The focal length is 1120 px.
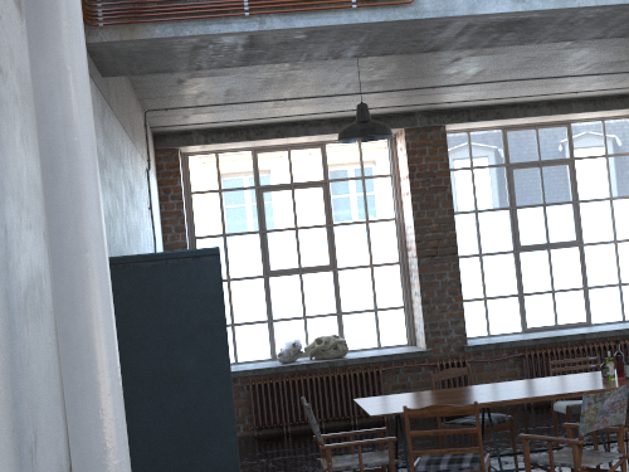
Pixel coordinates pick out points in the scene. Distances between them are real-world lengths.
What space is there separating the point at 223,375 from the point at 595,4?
2871mm

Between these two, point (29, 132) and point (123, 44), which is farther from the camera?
point (123, 44)

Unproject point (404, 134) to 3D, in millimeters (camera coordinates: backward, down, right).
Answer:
(-14447, -1325, 1170)

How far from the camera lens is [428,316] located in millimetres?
14411

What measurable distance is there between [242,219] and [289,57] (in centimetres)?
827

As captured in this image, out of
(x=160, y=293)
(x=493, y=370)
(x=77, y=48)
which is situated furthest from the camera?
(x=493, y=370)

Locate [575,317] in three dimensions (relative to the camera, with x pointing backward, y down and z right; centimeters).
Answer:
(-1539, 113, 361)

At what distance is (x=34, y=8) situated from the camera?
2884mm

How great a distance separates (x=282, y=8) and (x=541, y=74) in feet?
21.9

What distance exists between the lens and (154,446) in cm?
528

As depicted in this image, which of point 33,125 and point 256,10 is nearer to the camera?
point 33,125

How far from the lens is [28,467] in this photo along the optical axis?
3103 millimetres

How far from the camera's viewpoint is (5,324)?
296 centimetres

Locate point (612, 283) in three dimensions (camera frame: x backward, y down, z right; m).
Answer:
(-15.46, 0.66, 4.14)

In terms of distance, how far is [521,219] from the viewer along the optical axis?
50.4 feet

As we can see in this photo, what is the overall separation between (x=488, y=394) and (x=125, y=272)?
4.84 m

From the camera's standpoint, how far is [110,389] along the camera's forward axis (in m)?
2.89

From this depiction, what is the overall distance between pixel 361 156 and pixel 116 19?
9454mm

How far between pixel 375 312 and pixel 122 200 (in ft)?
25.7

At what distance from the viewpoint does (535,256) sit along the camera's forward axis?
15362 mm

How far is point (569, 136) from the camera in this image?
15429 millimetres

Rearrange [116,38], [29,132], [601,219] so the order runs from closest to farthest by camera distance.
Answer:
[29,132] → [116,38] → [601,219]

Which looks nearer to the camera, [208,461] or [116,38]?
[208,461]
